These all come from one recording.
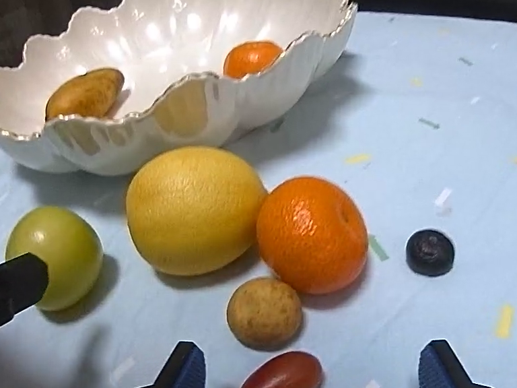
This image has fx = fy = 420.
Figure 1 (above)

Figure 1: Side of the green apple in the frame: left.
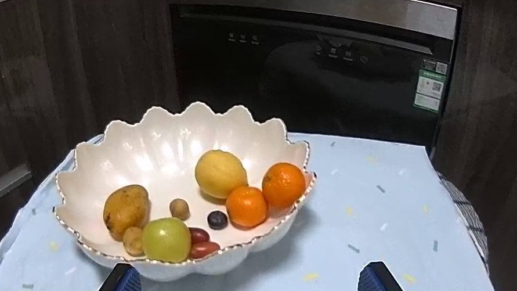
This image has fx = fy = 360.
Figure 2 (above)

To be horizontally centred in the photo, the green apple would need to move right.
